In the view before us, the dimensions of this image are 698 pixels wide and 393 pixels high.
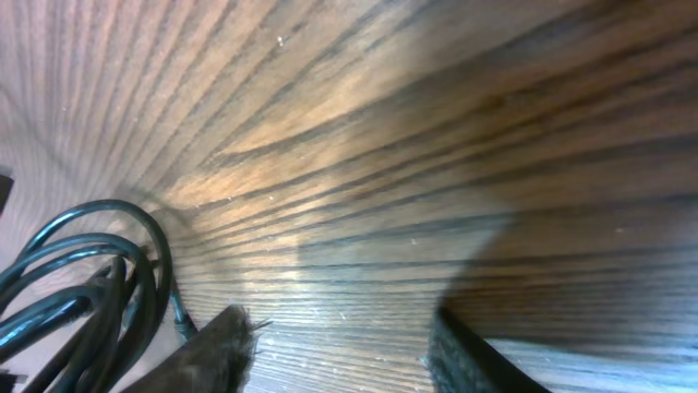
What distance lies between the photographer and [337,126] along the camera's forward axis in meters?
0.083

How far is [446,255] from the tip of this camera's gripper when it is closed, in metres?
0.033

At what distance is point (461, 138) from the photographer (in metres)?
0.068

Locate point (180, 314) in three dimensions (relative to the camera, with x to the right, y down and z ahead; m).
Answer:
(-0.097, 0.071, 0.207)

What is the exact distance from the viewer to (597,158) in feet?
0.189

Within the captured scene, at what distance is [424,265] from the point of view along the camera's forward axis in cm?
9.0

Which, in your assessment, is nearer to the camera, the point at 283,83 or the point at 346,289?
the point at 283,83

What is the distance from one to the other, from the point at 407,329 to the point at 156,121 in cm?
10.9

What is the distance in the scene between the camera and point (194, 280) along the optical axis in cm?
17.7

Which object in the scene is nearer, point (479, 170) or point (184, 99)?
point (479, 170)

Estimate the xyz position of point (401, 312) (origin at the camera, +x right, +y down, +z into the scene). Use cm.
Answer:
(1.6, 3.5, 10.4)

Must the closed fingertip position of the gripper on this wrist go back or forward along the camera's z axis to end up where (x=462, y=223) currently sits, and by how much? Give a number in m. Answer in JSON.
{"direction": "back", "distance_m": 0.017}

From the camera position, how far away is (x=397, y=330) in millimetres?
109

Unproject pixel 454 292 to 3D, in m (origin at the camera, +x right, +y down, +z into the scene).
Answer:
(0.027, 0.024, 0.089)

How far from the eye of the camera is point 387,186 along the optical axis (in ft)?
0.275

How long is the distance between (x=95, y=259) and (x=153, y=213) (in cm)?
14.4

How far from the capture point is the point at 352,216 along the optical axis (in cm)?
9.5

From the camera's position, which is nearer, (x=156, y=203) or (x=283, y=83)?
(x=283, y=83)

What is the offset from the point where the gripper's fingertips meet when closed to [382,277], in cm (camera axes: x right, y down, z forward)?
(1.1, -1.1, 0.6)

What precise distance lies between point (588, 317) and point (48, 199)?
12.77 inches

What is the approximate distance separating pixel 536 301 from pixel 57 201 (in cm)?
29.8

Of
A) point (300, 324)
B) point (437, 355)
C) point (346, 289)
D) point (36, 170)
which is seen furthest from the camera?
point (36, 170)

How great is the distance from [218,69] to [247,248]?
0.067 m

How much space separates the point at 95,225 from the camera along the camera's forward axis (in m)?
0.225

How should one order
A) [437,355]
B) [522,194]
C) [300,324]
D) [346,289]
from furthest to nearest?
[300,324] > [346,289] > [437,355] > [522,194]

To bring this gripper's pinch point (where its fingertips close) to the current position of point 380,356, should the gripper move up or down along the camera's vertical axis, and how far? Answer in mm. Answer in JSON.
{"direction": "down", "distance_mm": 21}
